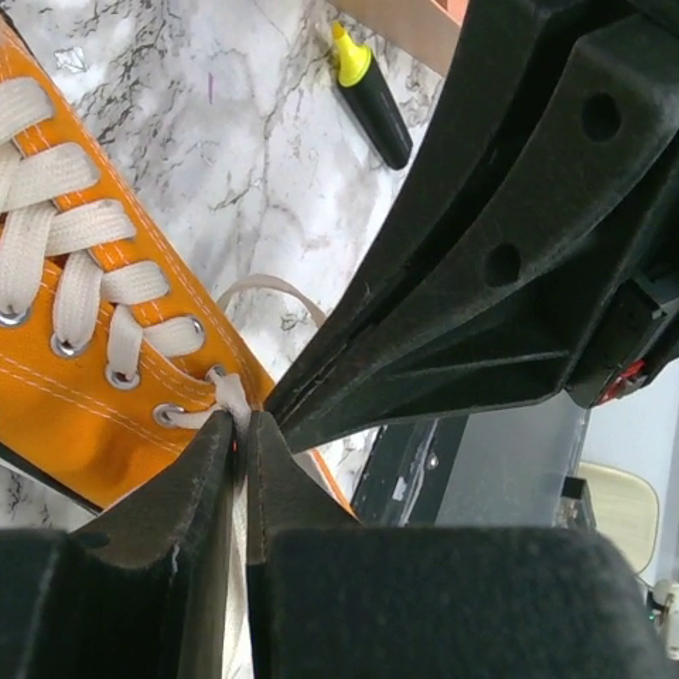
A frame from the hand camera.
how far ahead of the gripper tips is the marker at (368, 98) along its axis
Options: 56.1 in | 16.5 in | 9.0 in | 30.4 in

9.0 in

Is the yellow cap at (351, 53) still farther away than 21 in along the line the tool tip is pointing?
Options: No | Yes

No

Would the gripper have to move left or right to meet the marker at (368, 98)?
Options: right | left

right

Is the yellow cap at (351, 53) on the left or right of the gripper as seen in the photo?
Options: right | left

right

